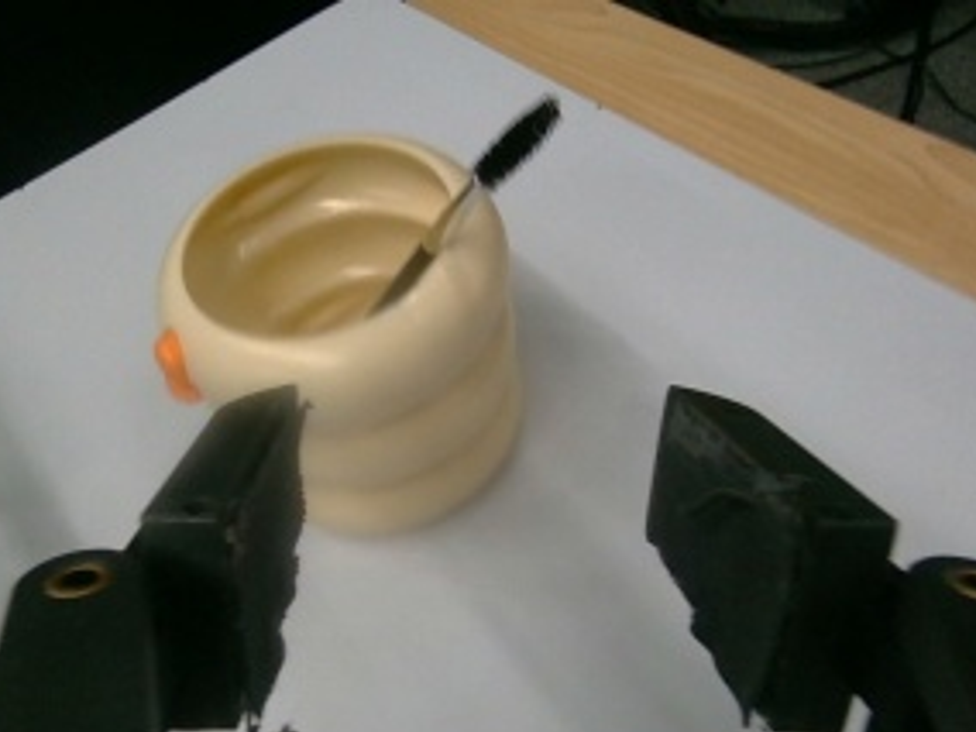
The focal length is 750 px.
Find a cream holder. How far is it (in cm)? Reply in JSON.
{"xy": [290, 245], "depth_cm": 25.2}
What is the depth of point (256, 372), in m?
0.189
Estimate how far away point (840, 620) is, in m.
0.072
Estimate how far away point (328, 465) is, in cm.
21.2
